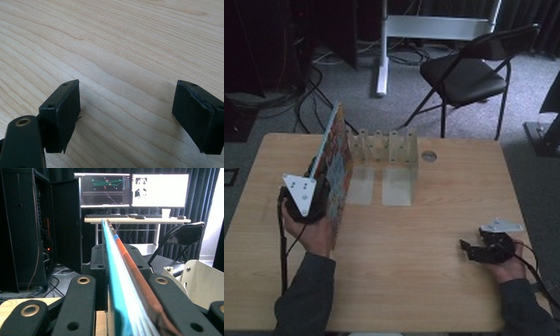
**the depth at the rack at (211,283)? Use a full sentence.**
In this image, the depth of the rack at (211,283) is roughly 12.0 inches.

**What's the z-distance of pixel (197,193) from the camera? Use a full sentence.**
The distance from the camera to pixel (197,193) comes out to 81.7 inches.

**Tell me how far into the scene pixel (98,277) sits, measured from the camera. Tell me briefly.**
By my estimate, pixel (98,277) is 3.3 inches from the camera.

**How far into the scene is pixel (57,232), counting from the camera? Tell me briefly.**
Pixel (57,232) has a depth from the camera of 72.4 inches.

**hey which is further back, pixel (181,223) or pixel (211,285)
Use a full sentence.**
Of pixel (181,223) and pixel (211,285), the one with the larger depth is pixel (181,223).

**Depth reading at pixel (207,229)? Tell me briefly.**
Along the camera's viewing axis, pixel (207,229) is 88.2 inches out.

**What's the range from the camera to pixel (171,292)? Tell me briefly.**
The distance between the lens and pixel (171,292) is 2.6 inches.

**how far away is pixel (171,292) from pixel (211,285)
Use a full sentence.**
The direct distance between pixel (211,285) and pixel (171,292) works out to 11.5 inches.

